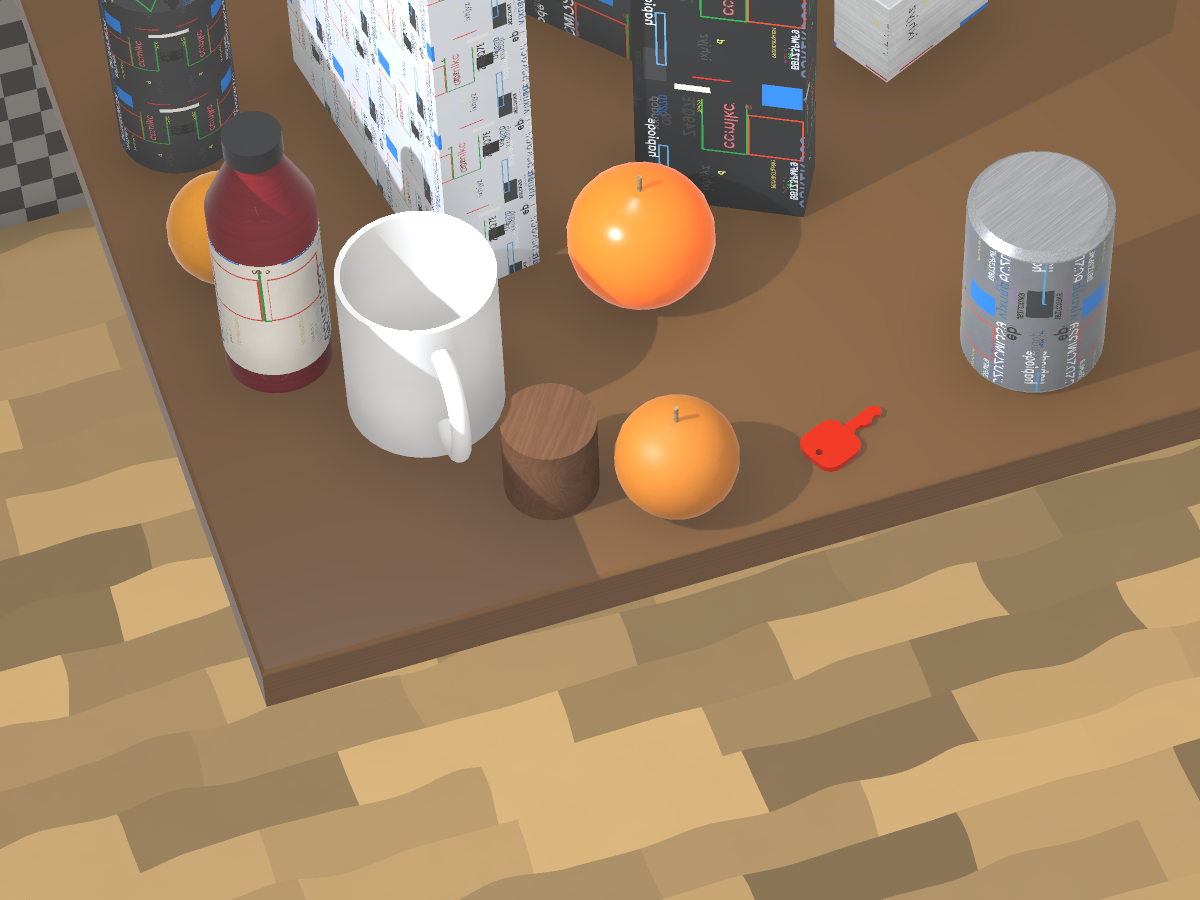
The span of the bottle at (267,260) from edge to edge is 0.2 ft.
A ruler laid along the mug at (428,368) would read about 0.4 ft.
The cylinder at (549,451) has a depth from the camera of 7.5 ft.
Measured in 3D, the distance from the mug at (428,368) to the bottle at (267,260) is 0.3 ft.
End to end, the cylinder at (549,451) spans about 0.2 ft.
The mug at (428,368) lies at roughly 7.5 ft from the camera.
